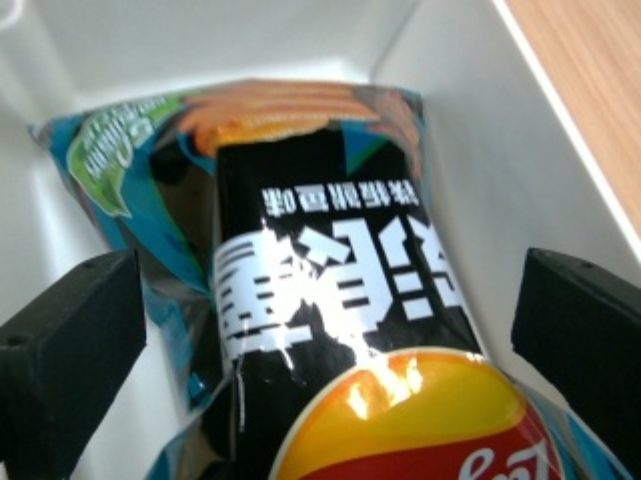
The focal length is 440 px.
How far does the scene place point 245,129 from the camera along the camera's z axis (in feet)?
0.329

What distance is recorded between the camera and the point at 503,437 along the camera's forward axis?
0.259 feet

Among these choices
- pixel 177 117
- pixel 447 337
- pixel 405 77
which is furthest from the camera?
pixel 405 77

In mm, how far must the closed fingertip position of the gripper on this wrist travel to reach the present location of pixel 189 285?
43

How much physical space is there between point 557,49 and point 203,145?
11.22 inches

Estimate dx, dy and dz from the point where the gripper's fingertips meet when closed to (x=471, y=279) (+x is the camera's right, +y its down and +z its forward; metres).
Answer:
(0.070, 0.012, 0.098)

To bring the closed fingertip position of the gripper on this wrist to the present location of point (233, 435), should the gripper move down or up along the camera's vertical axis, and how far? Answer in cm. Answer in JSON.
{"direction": "down", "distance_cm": 2.7}

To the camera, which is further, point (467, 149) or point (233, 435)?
point (467, 149)

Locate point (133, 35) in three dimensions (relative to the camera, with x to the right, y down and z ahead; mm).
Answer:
(-79, -86, 177)

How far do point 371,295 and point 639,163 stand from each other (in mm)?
274

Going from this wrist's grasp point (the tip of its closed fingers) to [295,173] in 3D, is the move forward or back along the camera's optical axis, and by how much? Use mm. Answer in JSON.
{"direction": "back", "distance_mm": 19}

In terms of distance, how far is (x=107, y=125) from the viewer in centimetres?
13.1

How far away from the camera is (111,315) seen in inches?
3.02

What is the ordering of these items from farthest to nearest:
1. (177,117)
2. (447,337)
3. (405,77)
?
(405,77) > (177,117) > (447,337)

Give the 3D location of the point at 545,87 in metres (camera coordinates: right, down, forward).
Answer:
(0.079, -0.054, 0.158)

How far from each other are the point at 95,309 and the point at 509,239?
16.4 cm

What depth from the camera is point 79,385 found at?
0.066m

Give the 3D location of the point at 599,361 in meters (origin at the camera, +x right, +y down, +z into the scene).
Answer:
(0.048, 0.021, 0.077)

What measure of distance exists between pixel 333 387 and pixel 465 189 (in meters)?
0.151

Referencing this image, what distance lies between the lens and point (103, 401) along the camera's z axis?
0.244 ft

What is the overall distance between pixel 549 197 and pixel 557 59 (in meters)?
0.176

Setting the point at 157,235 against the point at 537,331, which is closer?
the point at 537,331

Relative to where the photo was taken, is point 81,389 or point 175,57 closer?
point 81,389

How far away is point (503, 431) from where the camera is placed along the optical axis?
0.079 m

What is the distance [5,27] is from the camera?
14.2 centimetres

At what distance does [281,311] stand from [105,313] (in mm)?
31

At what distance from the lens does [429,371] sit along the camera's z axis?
7.7 cm
